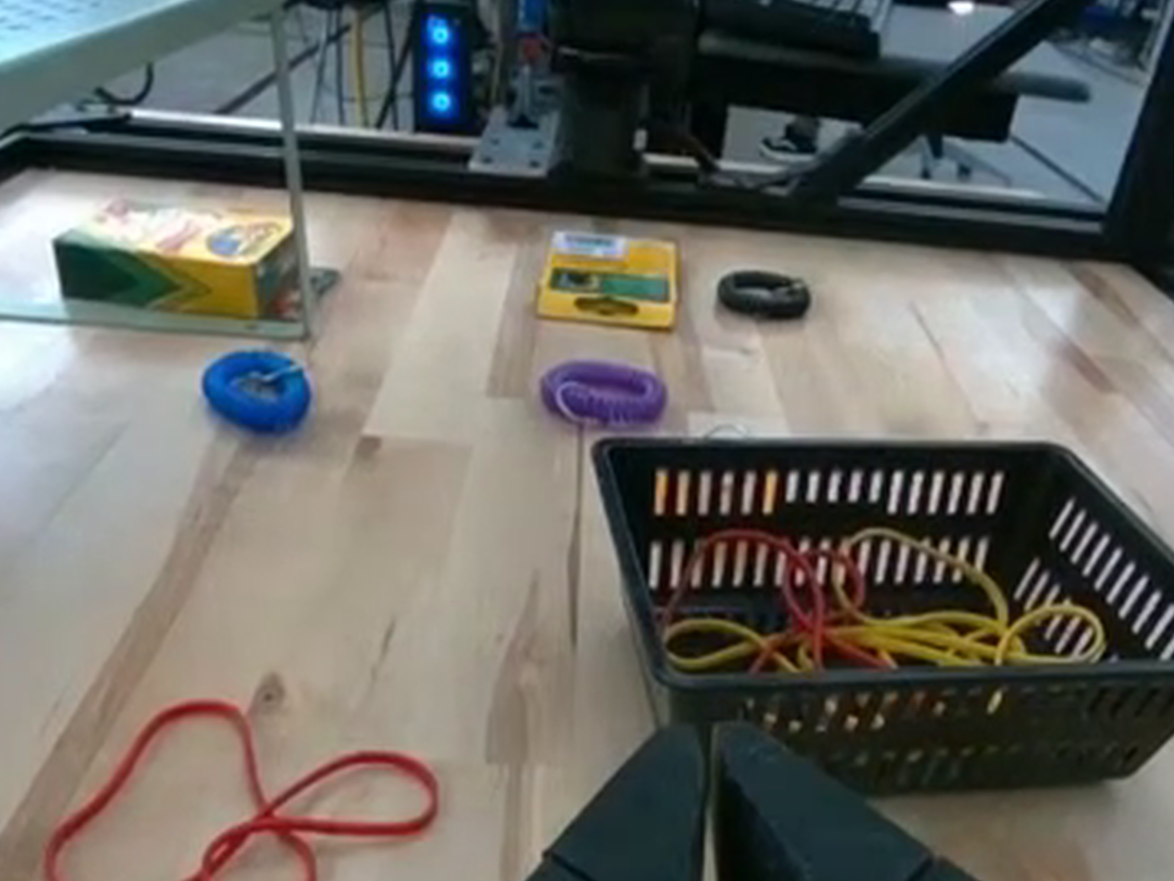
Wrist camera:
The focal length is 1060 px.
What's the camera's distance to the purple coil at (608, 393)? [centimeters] 46.4 cm
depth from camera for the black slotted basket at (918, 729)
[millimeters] 259 mm
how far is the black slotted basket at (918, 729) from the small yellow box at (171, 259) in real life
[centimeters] 41.6 cm
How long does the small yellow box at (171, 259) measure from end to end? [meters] 0.111 m
